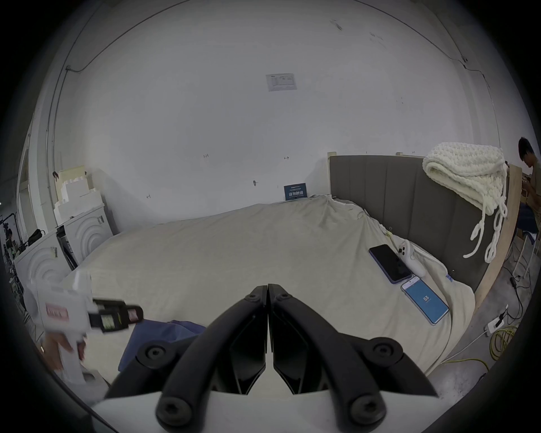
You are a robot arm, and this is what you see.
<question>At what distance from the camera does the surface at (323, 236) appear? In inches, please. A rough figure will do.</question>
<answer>Depth: 24 in.</answer>
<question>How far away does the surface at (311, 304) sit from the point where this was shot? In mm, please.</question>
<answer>344 mm or so.</answer>
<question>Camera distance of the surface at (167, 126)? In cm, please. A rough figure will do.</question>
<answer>Close to 100 cm.</answer>
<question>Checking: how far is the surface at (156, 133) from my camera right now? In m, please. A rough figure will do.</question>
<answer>Close to 1.00 m.</answer>
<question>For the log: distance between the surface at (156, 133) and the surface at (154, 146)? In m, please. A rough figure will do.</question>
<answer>They're about 0.12 m apart.</answer>
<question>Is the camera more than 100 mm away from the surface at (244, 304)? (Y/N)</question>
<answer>N</answer>
